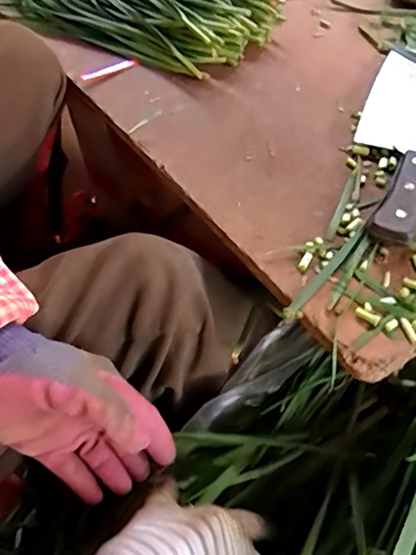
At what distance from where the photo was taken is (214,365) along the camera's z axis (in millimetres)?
406

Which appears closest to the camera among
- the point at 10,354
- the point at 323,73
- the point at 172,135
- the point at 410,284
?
the point at 10,354

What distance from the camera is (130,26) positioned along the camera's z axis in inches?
22.31

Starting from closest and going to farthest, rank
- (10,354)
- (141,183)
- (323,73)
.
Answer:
(10,354)
(323,73)
(141,183)

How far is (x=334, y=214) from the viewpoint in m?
0.408

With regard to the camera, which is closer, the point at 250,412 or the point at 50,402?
the point at 50,402

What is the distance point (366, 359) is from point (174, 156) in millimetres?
239

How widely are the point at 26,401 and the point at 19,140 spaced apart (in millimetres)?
327

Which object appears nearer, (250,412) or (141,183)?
(250,412)

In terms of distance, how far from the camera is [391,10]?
60.9cm

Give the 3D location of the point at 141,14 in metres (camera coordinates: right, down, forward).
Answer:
(-0.074, -0.291, 0.564)

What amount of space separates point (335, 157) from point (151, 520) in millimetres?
323

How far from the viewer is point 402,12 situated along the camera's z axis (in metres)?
0.600

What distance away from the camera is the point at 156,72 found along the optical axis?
543 millimetres

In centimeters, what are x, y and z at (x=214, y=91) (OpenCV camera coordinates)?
(0.6, -18.8, 51.8)

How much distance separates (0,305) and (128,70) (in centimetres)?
34.7

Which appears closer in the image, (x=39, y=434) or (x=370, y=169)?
(x=39, y=434)

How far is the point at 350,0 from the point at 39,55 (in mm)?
371

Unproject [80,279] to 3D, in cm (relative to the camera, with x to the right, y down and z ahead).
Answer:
(-9.5, 0.2, 37.6)

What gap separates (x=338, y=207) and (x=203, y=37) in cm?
23.7

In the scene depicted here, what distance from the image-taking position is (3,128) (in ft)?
1.695

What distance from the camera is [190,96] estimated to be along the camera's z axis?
0.514 m

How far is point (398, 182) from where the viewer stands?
1.317 ft
